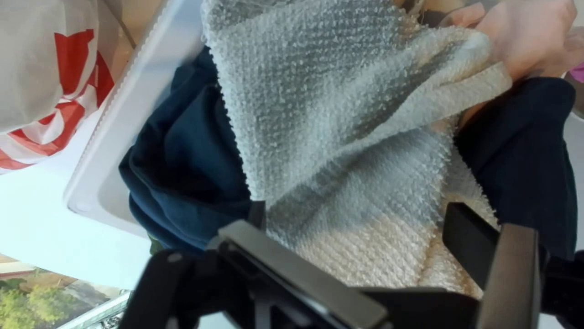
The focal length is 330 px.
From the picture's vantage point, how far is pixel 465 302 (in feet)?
0.30

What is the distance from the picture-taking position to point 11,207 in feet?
1.73

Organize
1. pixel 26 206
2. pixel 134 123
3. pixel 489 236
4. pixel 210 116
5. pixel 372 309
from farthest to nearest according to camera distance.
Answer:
pixel 26 206
pixel 134 123
pixel 210 116
pixel 489 236
pixel 372 309

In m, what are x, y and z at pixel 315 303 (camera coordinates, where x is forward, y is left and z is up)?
(0.080, -0.005, -0.033)

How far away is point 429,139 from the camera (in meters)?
0.17

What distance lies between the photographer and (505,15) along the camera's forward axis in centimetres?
20.0

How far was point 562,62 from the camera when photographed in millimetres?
208

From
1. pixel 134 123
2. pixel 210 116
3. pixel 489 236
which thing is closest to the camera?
pixel 489 236

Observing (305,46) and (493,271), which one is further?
(305,46)

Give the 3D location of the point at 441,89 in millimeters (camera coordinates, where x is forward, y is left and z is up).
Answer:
(156, -69, 36)

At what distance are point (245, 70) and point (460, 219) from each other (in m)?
0.12

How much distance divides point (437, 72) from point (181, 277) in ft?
0.47

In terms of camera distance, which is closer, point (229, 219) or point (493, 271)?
point (493, 271)

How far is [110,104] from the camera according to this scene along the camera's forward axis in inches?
10.11

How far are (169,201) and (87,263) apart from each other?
0.58 metres

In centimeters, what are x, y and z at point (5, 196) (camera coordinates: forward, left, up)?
(50.7, 43.6, -4.6)

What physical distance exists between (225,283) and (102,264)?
663 millimetres

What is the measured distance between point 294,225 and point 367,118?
63 millimetres

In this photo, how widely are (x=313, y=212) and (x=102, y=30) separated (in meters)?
0.31

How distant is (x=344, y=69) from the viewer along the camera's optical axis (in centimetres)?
17.1

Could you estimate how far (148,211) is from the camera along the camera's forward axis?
0.776 ft

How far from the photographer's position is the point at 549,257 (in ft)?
0.38
